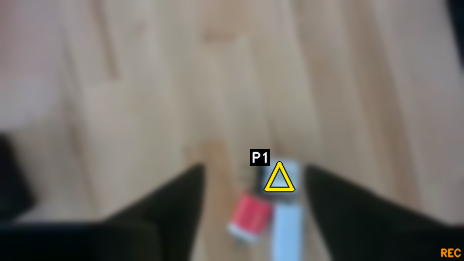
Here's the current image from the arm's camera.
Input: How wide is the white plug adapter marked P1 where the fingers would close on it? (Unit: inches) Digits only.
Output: 1.6
